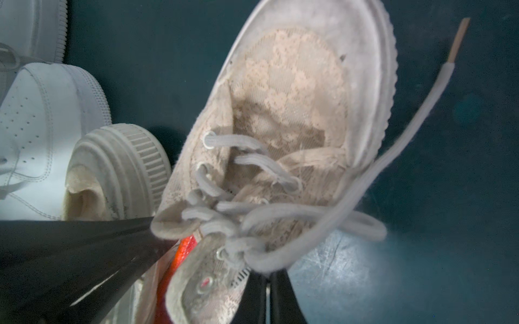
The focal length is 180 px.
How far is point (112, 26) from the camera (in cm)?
19.7
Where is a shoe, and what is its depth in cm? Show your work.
Position in the image: (300, 103)
Edges: (195, 122), (342, 194)
Size in the image = √((342 - 195)² + (194 - 122)²) = 164 px
True size ≈ 8.5 cm
Distance = focal length × true size / size in the image = 180 × 8.5 / 164 = 9.3 cm
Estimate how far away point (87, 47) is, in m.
0.216
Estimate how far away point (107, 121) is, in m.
0.195
